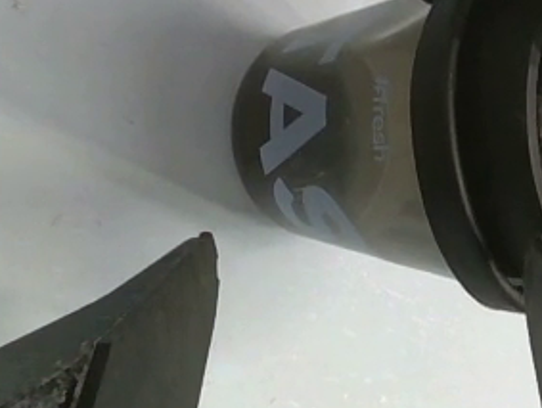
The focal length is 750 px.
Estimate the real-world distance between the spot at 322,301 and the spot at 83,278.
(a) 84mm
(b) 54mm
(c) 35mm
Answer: a
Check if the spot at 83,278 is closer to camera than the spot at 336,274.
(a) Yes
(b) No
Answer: a
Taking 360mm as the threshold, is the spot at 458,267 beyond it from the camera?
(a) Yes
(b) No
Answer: b
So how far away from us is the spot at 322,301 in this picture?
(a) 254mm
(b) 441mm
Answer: a
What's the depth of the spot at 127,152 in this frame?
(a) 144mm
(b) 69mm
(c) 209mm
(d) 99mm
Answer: c
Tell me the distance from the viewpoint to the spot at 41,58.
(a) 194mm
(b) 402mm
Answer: a
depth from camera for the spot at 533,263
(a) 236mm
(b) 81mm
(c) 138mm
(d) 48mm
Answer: c
